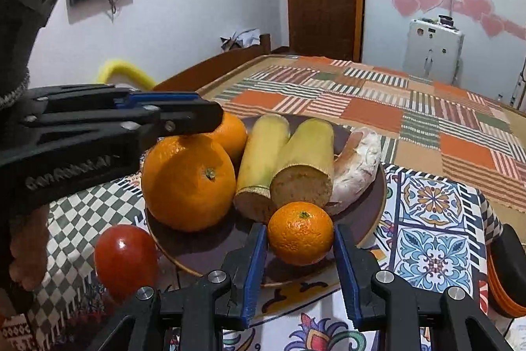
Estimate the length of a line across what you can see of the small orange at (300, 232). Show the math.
Actual size ≈ 3.2 cm
Opposite edges: (300, 201), (300, 266)
Apparent size = 266 − 201 = 65 px
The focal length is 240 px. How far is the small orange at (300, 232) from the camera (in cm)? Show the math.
Distance from the camera = focal length × actual size ÷ apparent size = 240 × 3.2 ÷ 65 = 11.8 cm
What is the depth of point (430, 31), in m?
1.189
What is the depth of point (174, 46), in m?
1.310
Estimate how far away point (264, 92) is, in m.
0.852
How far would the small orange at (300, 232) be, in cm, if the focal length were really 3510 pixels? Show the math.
Distance from the camera = focal length × actual size ÷ apparent size = 3510 × 3.2 ÷ 65 = 172.8 cm
